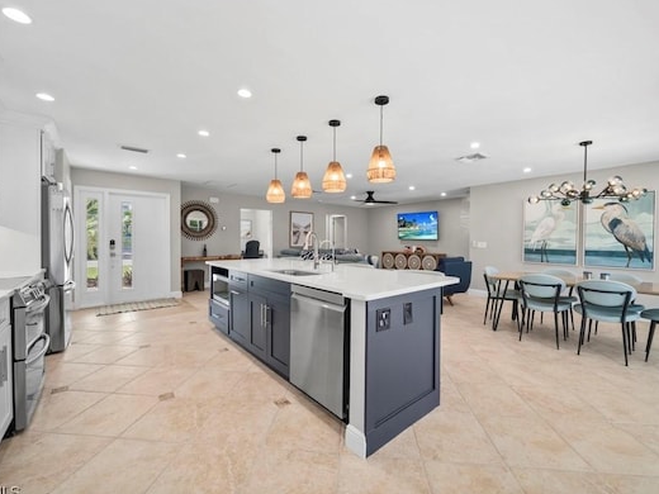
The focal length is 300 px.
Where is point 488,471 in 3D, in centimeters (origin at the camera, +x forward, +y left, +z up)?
(166, -87, -122)

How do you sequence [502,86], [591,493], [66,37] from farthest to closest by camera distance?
[502,86] > [66,37] > [591,493]

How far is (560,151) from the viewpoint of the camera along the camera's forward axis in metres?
3.92

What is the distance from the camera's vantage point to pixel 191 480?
163cm

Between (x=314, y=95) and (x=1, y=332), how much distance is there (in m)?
2.59

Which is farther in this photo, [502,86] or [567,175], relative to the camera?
[567,175]

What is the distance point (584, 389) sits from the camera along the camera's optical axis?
2.52 m

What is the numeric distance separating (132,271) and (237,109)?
4694mm

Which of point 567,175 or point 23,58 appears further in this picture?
point 567,175

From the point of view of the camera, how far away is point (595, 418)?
2.11m

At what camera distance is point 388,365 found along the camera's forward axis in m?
1.90

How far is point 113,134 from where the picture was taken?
3.56 metres

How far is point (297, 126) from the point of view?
3.16 m

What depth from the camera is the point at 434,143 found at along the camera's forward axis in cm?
372

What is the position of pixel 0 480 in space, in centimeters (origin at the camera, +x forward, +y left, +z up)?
(165, 169, -120)

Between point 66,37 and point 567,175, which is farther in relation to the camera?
point 567,175

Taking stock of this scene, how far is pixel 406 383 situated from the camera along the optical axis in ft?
6.67

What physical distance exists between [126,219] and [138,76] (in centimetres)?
446

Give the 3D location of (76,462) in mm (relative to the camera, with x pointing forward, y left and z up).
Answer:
(1772, 1405, -1198)

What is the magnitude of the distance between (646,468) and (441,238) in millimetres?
7546

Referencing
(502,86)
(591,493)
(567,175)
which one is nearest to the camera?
(591,493)

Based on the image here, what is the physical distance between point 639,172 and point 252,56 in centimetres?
594

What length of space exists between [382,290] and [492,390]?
60.9 inches
